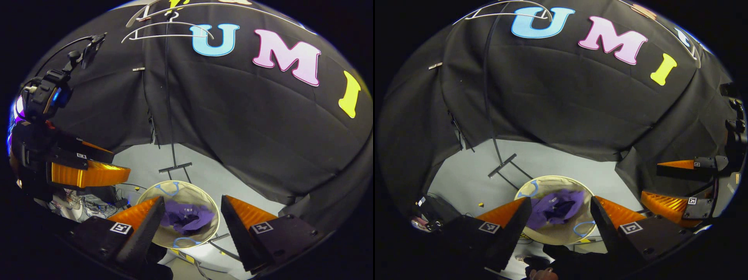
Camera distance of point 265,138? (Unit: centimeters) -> 59.9 centimetres.
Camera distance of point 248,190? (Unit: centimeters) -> 84.4 centimetres.
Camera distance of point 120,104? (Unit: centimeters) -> 87.9 centimetres.
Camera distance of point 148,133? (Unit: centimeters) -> 121.2 centimetres.
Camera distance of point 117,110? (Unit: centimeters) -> 88.7 centimetres.
